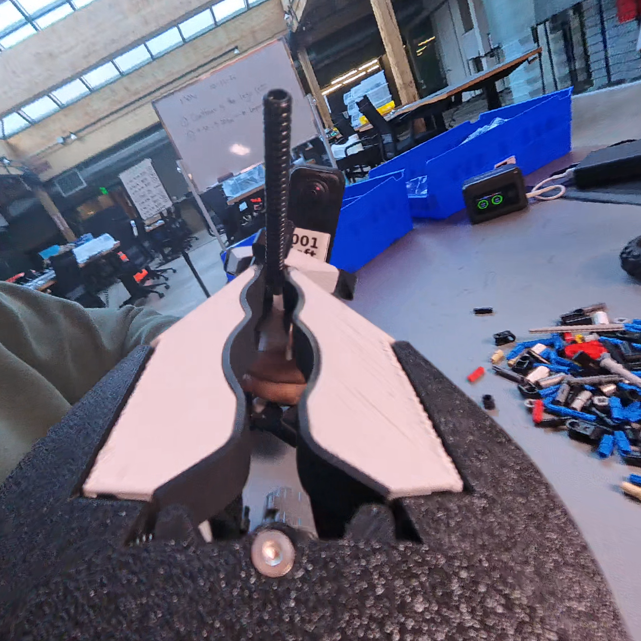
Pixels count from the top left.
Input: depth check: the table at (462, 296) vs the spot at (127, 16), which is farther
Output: the spot at (127, 16)
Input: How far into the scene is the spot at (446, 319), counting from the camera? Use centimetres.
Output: 40.2 centimetres
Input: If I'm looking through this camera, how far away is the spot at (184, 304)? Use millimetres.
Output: 3820 millimetres
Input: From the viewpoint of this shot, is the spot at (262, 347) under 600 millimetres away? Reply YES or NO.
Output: YES
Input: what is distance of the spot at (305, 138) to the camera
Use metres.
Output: 2.498 metres
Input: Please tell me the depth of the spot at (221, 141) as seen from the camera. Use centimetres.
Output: 235.1 centimetres
